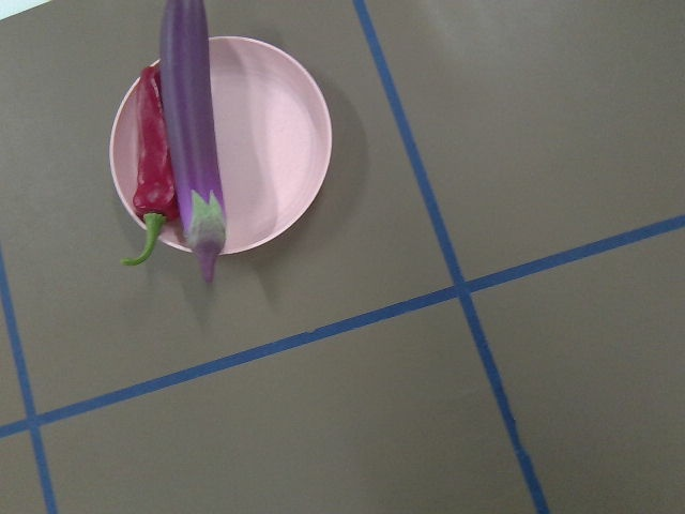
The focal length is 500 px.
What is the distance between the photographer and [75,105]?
48.6 cm

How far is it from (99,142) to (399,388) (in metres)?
0.36

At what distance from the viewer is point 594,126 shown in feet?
1.40

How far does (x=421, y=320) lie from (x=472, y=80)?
0.22m

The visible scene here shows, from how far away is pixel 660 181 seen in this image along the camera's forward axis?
416 millimetres

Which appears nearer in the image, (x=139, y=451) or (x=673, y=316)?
(x=673, y=316)

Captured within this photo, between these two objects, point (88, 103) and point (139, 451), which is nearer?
point (139, 451)

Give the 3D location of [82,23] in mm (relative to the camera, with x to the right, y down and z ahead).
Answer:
(-261, -238, 498)

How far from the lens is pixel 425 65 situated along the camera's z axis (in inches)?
17.77

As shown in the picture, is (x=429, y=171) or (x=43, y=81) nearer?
(x=429, y=171)

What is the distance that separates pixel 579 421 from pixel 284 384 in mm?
244

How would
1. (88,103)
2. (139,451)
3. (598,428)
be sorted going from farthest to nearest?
1. (88,103)
2. (139,451)
3. (598,428)

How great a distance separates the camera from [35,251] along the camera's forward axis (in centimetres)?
47.1

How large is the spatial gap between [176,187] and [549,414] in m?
0.36

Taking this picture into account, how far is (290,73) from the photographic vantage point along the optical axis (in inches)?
17.40

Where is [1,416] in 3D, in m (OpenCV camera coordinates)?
(-0.314, 0.144, 0.454)

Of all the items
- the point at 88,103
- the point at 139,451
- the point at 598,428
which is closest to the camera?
the point at 598,428

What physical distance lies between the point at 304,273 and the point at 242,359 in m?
0.09

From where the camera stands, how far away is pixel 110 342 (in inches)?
17.77

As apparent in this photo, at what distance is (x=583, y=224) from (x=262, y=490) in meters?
0.35

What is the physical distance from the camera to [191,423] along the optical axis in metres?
0.43

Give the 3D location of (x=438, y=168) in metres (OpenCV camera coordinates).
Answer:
(0.084, -0.080, 0.438)

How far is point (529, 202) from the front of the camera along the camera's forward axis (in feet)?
1.40
